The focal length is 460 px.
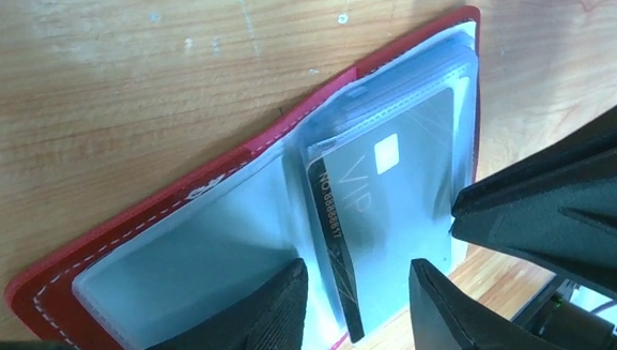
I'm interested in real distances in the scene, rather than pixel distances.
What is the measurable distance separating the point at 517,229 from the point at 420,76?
0.061 m

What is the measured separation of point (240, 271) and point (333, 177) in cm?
3.6

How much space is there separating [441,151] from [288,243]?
0.061 m

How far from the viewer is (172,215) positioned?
0.110 m

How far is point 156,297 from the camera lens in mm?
111

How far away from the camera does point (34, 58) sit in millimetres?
85

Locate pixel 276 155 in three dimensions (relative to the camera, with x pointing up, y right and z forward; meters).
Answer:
(0.005, -0.008, 0.124)

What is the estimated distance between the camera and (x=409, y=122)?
0.454 ft

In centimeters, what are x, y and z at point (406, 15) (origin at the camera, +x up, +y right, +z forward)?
(5.0, 3.1, 14.6)

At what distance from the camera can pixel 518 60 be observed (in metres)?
0.210

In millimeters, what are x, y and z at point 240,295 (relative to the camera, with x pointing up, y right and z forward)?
(-34, -19, 129)

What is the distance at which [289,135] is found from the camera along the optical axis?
0.412 ft

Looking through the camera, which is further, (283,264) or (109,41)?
(283,264)

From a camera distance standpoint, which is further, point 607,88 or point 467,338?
point 607,88

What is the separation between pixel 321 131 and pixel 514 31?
12.4cm

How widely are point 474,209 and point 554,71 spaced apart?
14.0cm

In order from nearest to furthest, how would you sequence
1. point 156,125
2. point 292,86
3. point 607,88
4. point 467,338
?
point 467,338
point 156,125
point 292,86
point 607,88

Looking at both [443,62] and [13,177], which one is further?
[443,62]

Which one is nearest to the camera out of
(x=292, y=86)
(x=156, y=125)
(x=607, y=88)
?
(x=156, y=125)

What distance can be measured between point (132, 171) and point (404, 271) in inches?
4.14

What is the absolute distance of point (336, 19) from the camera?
0.127 m

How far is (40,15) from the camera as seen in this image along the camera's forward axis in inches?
3.29

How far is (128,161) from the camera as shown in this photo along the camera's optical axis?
0.336 feet
